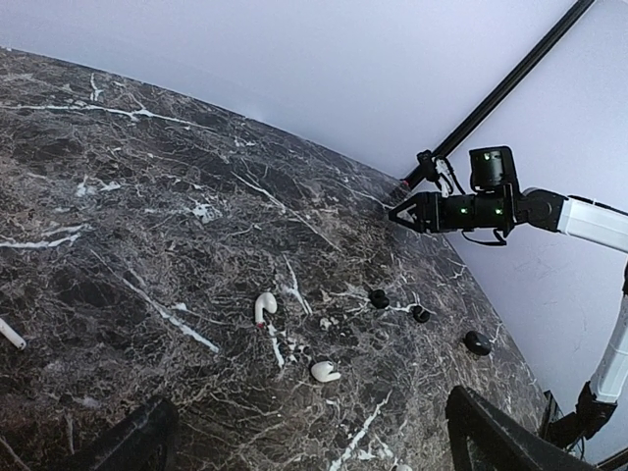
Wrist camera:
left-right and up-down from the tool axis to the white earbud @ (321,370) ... 9 millimetres to the right, 115 millimetres down.
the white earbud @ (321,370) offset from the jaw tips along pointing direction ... 128 millimetres.
